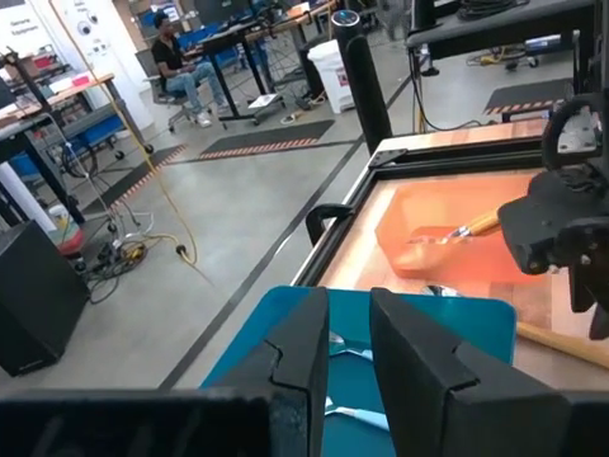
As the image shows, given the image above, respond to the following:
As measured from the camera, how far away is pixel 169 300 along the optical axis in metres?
2.25

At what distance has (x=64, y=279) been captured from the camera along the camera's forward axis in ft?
7.79

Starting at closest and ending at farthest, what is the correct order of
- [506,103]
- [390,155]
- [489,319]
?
[489,319], [390,155], [506,103]

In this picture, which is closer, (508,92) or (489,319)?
(489,319)

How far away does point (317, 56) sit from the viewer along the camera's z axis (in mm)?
3638

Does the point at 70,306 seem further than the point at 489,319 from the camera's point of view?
Yes

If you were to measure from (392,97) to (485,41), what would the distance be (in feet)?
9.58

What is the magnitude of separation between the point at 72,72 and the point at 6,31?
0.73 metres

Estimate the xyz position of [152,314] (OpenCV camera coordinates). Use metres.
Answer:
(-0.809, 0.458, 2.196)

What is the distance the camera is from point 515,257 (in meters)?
0.27

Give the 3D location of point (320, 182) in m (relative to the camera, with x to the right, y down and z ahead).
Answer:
(0.110, -0.320, 2.856)

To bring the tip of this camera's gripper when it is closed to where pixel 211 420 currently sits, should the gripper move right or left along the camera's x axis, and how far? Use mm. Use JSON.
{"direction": "left", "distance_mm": 20}

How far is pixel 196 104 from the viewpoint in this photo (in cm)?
502.5

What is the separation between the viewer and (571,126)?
62.8cm

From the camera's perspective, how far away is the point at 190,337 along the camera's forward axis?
1929mm

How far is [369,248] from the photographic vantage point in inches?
22.66

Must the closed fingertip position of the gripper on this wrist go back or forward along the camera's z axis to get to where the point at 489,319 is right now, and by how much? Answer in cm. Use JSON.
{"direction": "forward", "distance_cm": 24.4}

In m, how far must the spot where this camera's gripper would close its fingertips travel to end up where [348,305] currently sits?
0.33

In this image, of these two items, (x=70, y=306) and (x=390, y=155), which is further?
(x=70, y=306)

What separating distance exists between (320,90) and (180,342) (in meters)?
3.37

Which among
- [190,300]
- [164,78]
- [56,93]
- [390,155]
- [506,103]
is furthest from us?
[164,78]

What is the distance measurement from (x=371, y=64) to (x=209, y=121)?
3.64m

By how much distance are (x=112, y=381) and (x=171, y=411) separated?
2.10m

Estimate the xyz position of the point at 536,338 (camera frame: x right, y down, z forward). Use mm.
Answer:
(213, 101, 371)

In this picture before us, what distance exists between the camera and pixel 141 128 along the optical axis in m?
5.25

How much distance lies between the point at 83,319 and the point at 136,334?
50.8 centimetres

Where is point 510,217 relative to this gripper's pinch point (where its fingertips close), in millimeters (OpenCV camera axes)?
(131, -27, 172)
